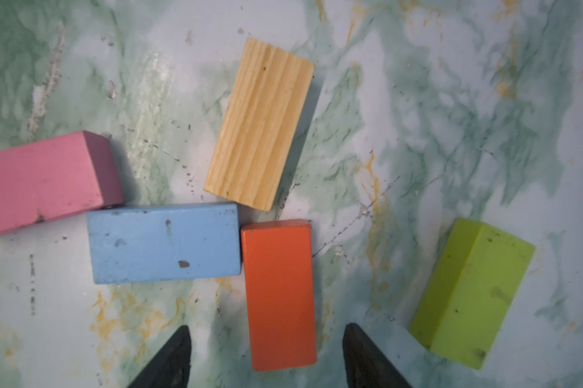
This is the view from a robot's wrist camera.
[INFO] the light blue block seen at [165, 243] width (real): 1 inch.
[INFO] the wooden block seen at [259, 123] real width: 1 inch.
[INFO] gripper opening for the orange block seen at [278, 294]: 1 inch.
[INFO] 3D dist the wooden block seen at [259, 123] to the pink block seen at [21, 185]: 4 inches.
